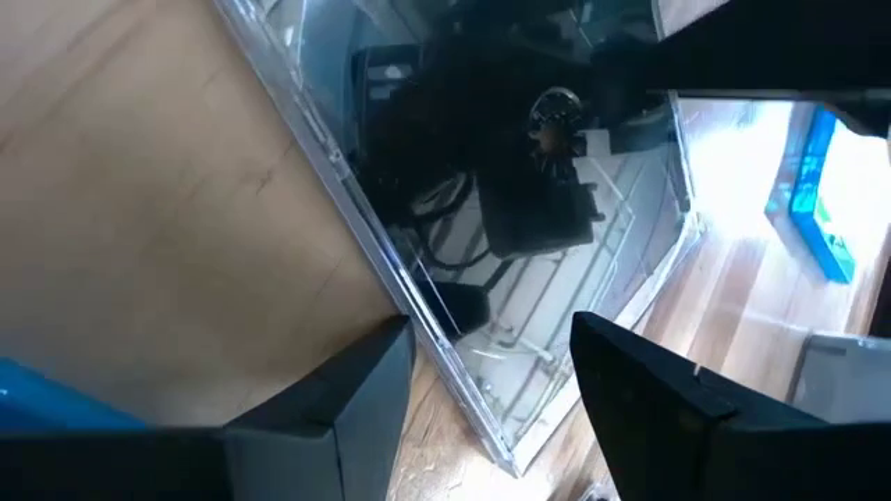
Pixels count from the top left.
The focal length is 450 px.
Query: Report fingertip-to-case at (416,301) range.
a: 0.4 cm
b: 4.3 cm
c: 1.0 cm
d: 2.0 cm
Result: d
